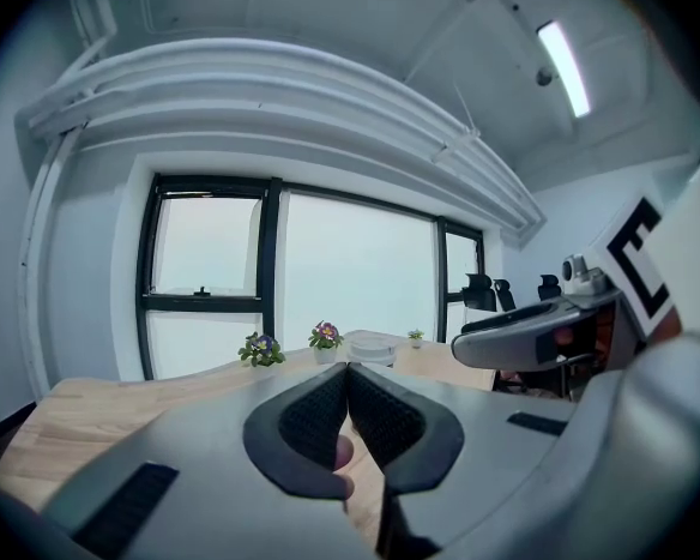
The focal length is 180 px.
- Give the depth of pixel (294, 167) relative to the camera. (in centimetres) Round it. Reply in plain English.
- Pixel (294, 167) appears at a camera distance of 102 cm.
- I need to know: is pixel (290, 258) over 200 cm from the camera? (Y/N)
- N
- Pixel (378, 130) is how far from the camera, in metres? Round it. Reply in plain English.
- The range from the camera to pixel (378, 130) is 0.92 m.
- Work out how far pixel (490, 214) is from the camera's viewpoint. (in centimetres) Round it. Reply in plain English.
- Measured from the camera, pixel (490, 214) is 189 cm away.
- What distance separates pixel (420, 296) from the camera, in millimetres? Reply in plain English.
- Pixel (420, 296) has a depth from the camera of 1742 mm.
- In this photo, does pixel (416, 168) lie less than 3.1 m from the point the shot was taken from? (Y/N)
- Y
